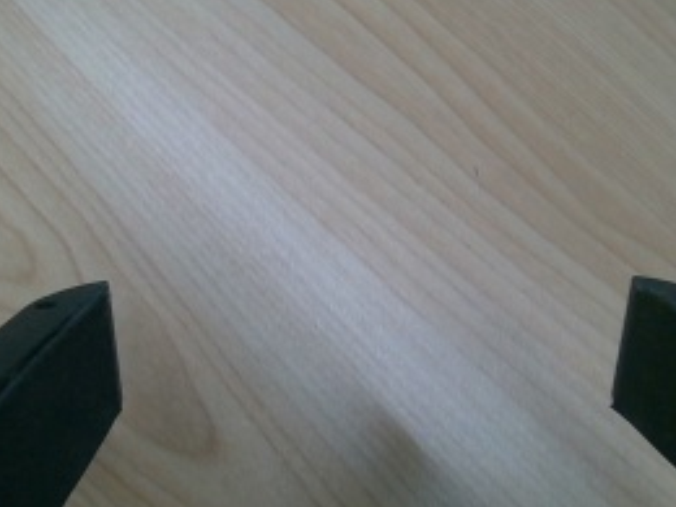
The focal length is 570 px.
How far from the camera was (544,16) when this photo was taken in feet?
0.67

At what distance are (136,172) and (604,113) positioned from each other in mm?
152

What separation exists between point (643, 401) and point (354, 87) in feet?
0.36

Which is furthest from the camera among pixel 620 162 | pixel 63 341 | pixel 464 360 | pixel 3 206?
pixel 620 162

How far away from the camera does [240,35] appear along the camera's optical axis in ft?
0.51

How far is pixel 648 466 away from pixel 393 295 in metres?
0.08

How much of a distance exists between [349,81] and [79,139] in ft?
0.25

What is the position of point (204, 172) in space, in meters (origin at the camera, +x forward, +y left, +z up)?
(0.135, 0.032, 0.019)

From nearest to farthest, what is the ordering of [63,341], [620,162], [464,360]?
[63,341] < [464,360] < [620,162]

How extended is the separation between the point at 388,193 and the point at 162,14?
0.254 ft

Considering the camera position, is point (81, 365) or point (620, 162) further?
point (620, 162)

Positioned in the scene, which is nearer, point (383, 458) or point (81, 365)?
point (81, 365)

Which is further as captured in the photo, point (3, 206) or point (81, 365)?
point (3, 206)

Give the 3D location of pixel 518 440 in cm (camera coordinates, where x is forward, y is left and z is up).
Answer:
(13.3, -4.2, -4.4)

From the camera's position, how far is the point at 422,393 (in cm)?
13.0

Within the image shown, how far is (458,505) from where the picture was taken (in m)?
0.12

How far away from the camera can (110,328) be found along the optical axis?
0.281 ft

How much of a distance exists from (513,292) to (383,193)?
4.3 centimetres

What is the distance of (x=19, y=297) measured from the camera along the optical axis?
110 mm

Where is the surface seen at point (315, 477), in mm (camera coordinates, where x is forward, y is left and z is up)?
(115, 5, -46)

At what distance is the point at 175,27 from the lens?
15.0 cm

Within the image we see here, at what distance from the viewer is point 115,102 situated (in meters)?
0.14

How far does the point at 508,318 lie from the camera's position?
146 millimetres
